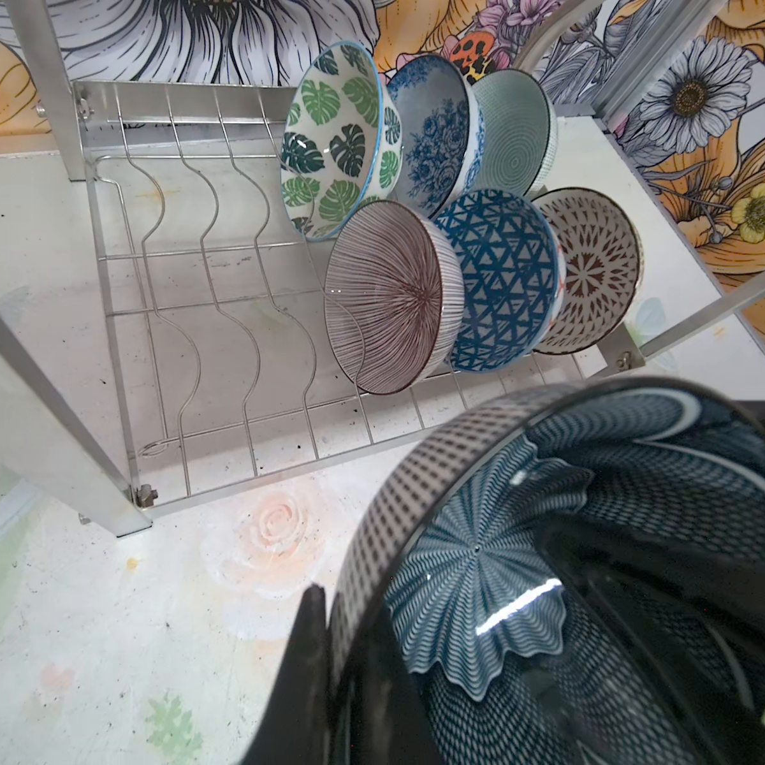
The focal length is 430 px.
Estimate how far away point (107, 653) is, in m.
0.23
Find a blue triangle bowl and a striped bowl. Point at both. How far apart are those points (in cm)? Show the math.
Blue triangle bowl: at (500, 284), depth ~ 29.7 cm
Striped bowl: at (388, 298), depth ~ 31.2 cm
Difference across the image ~ 7.6 cm
Depth difference = 31.2 - 29.7 = 1.5 cm
Total distance = sqrt(difference across the image**2 + depth difference**2) = sqrt(7.6**2 + 1.5**2) = 7.7 cm
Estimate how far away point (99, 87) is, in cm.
31.3
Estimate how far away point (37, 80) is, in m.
0.27
